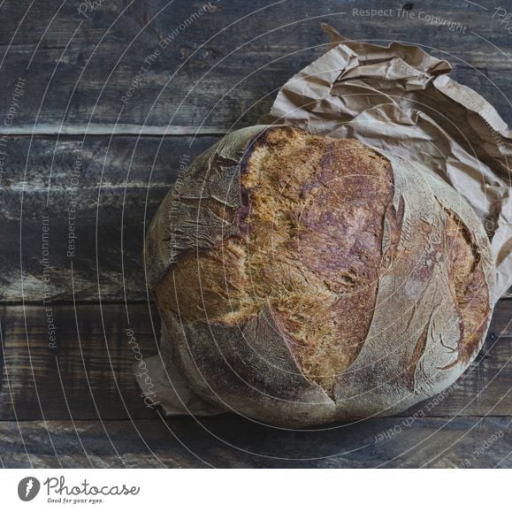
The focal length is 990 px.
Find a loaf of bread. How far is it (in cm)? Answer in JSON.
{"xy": [317, 279], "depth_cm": 62.7}
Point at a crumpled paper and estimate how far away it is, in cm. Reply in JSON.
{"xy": [429, 137], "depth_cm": 73.3}
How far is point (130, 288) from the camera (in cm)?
73.9
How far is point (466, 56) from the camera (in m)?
0.76
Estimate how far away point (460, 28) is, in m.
0.77
